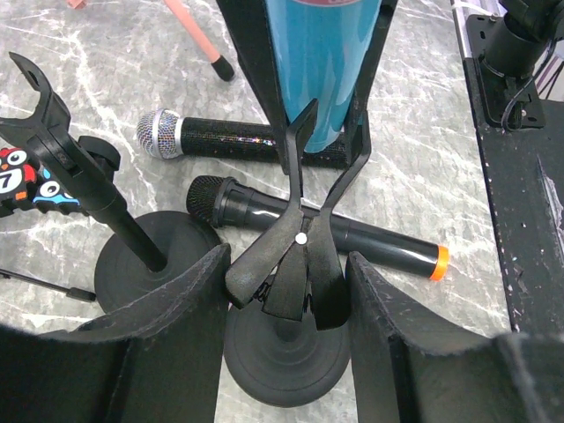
### How far is the spot at (360, 226) located from the empty clip at pixel (50, 131)?
0.243 meters

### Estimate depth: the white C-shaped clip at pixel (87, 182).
Not found

